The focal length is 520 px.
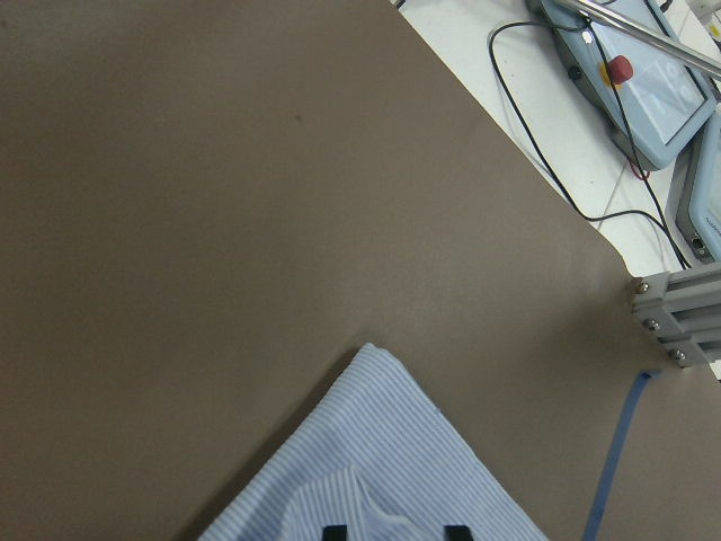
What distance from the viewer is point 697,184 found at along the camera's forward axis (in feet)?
2.111

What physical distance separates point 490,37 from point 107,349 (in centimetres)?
50.2

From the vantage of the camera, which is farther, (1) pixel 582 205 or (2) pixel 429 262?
(1) pixel 582 205

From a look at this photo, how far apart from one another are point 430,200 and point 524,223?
0.075 meters

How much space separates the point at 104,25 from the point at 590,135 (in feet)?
1.722

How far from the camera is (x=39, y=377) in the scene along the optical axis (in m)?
0.186

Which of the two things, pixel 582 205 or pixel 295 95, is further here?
pixel 582 205

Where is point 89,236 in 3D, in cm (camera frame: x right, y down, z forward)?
(-10.7, -1.5, 20.7)

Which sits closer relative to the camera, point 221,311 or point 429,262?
point 221,311

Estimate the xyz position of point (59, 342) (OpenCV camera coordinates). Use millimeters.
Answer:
(-111, 25, 192)

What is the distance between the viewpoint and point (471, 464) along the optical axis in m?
0.262

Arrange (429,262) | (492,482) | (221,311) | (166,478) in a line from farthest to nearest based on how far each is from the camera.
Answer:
(429,262)
(492,482)
(221,311)
(166,478)

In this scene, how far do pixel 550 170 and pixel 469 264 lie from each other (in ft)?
0.943

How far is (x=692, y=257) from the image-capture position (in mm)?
637

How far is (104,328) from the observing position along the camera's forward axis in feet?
0.659

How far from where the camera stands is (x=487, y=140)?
0.342 m

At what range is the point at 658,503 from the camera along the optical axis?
33.7 cm

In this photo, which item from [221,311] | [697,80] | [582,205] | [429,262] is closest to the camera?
[221,311]

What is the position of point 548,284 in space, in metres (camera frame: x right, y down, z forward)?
(0.120, 0.007, 0.336)

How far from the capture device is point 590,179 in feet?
1.887

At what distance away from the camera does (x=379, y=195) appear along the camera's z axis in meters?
0.285

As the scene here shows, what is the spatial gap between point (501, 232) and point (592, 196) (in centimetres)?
29.8

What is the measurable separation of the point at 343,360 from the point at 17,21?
0.199 m
